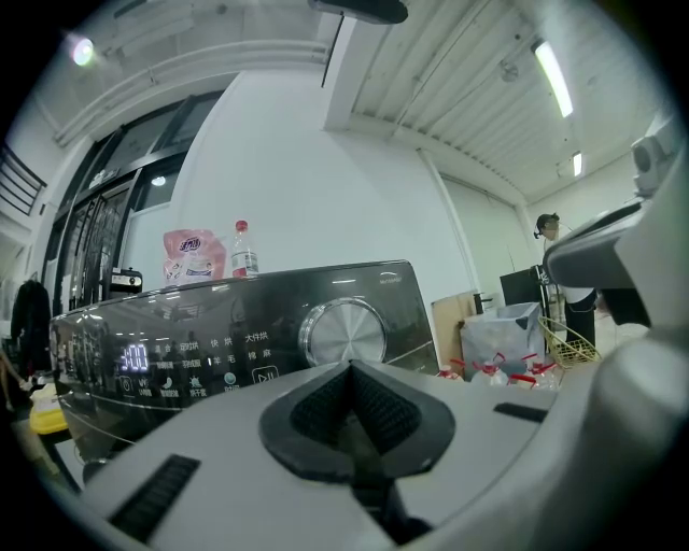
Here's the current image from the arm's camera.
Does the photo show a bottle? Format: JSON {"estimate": true}
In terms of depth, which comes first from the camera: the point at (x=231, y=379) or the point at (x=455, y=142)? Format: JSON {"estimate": "point at (x=231, y=379)"}
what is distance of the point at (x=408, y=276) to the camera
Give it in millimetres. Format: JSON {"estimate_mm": 171}
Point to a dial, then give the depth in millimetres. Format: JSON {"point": [346, 334], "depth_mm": 117}
